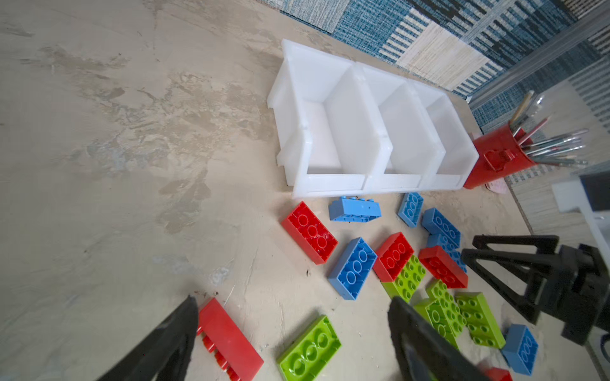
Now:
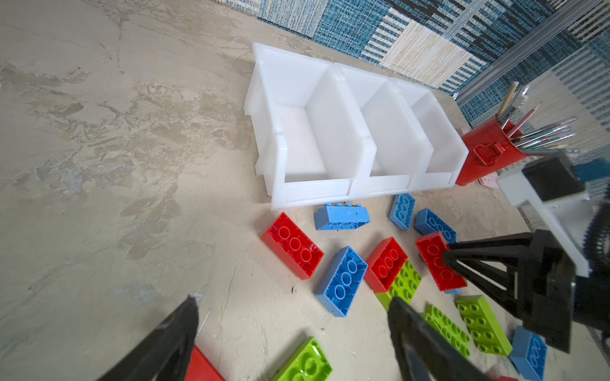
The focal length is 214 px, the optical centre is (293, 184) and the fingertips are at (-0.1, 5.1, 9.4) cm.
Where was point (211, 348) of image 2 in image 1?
[237, 316]
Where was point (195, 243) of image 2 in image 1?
[223, 224]
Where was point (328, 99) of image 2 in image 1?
[348, 97]
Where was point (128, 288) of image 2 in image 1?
[166, 258]
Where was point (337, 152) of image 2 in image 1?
[354, 149]
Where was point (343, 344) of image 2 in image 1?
[351, 324]
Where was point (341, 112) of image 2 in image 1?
[361, 111]
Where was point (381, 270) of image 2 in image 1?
[389, 261]
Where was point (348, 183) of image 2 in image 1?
[363, 179]
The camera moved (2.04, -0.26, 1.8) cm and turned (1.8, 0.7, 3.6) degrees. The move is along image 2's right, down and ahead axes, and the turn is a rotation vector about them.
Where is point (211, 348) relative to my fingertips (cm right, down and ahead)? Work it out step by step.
In image 1: (237, 316)
Lens distortion: small
Without the rotation = (237, 316) rotated by (-1.8, -0.7, -3.6) degrees = (242, 329)
Shift in x = 242 − 211 = 31 px
Pixels from centre = 242 − 293 = -51 px
Depth = (focal length × move right − pixels from centre × move ahead) / shift = (214 × 2.04 − (-51) × 1.8) / 31 = (436.56 − (-91.8)) / 31 = 528.36 / 31 = 17.0 cm
Right of the camera ≈ -6.5 cm
Down from the camera ≈ 12.2 cm
From the fingertips = (right, down, depth) − fingertips = (-6.5, 12.2, 17.0) − (-0.1, 5.1, 9.4) = (-6.4, 7.1, 7.6) cm
Between the fingers? no
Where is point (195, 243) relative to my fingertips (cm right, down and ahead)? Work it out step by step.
In image 1: (223, 224)
Lens distortion: small
Without the rotation = (223, 224) rotated by (-1.8, -0.7, -3.6) degrees = (223, 236)
Shift in x = 223 − 195 = 28 px
Pixels from centre = 223 − 293 = -70 px
Depth = (focal length × move right − pixels from centre × move ahead) / shift = (214 × 2.04 − (-70) × 1.8) / 28 = (436.56 − (-126)) / 28 = 562.56 / 28 = 20.1 cm
Right of the camera ≈ -9.1 cm
Down from the camera ≈ 5.3 cm
From the fingertips = (right, down, depth) − fingertips = (-9.1, 5.3, 20.1) − (-0.1, 5.1, 9.4) = (-9.0, 0.2, 10.7) cm
Between the fingers? no
